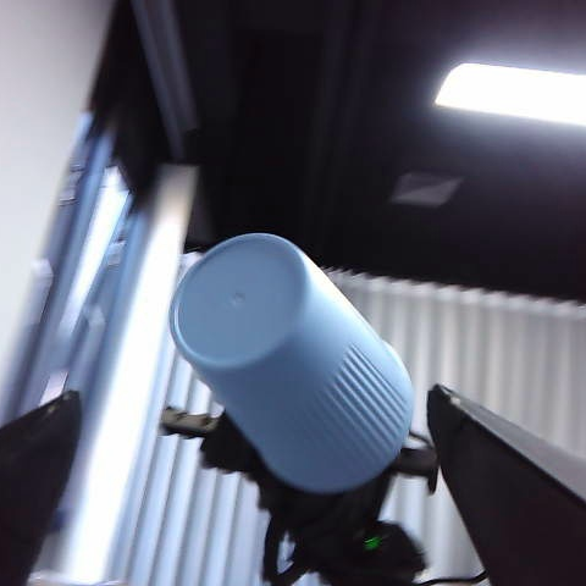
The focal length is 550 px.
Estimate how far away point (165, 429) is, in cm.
34.2
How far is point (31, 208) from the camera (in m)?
1.44
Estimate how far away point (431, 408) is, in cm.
13.0
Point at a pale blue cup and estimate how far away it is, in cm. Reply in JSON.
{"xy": [316, 391], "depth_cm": 17.5}
